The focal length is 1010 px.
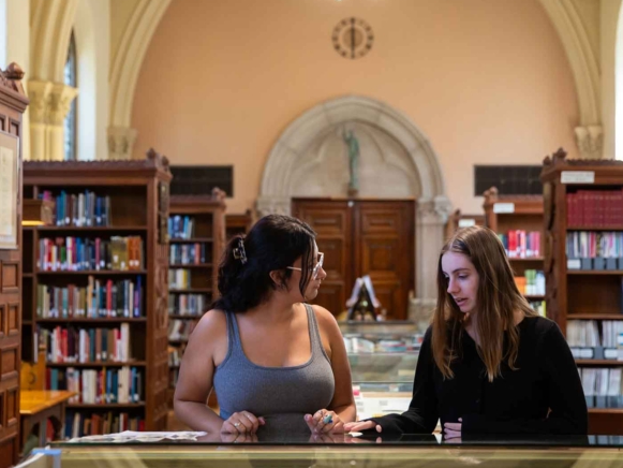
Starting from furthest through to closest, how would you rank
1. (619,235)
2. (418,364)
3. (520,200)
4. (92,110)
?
1. (92,110)
2. (520,200)
3. (619,235)
4. (418,364)

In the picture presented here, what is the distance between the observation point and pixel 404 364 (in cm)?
552

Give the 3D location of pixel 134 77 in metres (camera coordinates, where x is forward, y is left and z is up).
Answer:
(14.54, 2.55, 2.24)

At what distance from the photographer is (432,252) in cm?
1514

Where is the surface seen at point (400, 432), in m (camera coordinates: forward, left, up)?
(2.34, -0.21, -0.46)

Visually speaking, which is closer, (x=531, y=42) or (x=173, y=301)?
(x=173, y=301)

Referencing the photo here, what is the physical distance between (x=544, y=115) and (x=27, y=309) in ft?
30.8

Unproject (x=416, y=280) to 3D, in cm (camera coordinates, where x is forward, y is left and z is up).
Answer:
(1532, -160, -71)

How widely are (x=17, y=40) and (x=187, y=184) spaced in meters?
5.43

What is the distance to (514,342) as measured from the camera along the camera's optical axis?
2348mm

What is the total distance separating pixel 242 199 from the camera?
15.2 m

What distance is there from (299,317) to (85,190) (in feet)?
19.9

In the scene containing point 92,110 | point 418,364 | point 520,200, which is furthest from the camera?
point 92,110

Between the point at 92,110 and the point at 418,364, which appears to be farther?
the point at 92,110

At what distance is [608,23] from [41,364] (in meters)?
10.00

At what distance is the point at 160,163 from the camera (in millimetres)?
8168

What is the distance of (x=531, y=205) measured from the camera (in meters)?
10.3

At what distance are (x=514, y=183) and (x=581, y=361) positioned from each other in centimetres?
769

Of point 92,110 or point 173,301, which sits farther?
point 92,110

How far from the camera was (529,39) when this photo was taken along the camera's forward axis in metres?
15.2

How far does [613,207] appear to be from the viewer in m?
7.60

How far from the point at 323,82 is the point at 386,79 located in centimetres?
96

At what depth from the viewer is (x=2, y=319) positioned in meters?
5.60
